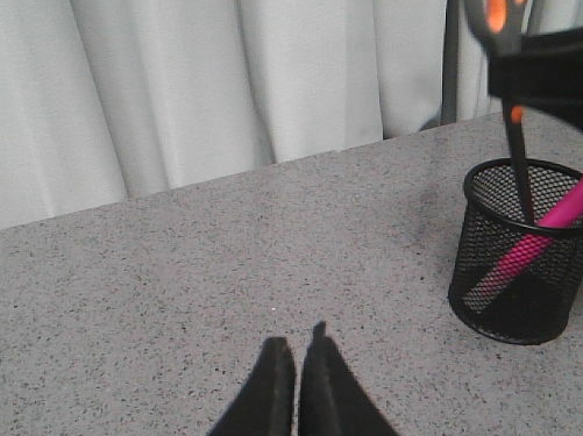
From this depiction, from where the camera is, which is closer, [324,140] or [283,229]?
[283,229]

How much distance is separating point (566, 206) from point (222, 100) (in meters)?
0.32

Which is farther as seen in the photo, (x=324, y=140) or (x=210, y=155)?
(x=324, y=140)

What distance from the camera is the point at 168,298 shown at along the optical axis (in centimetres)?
43.1

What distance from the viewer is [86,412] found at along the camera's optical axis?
35.0 centimetres

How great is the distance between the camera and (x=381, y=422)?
81mm

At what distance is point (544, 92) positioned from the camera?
292 millimetres

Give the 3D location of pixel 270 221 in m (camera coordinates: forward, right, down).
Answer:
(0.511, -0.019, 0.003)

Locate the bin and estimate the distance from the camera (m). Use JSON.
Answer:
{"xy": [530, 250], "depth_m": 0.342}

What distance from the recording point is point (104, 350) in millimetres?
389

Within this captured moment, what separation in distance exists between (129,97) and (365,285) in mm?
270

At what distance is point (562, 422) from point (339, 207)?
25.7cm

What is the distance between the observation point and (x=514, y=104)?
30.5 centimetres

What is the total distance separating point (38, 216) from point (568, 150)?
0.53 m

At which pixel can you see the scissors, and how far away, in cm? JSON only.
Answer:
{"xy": [520, 162], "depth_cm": 33.6}

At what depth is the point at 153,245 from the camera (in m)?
0.48

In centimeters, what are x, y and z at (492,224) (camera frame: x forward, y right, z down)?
(34.3, 12.1, 0.4)

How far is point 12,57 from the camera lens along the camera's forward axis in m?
0.43

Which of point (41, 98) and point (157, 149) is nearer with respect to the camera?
point (41, 98)
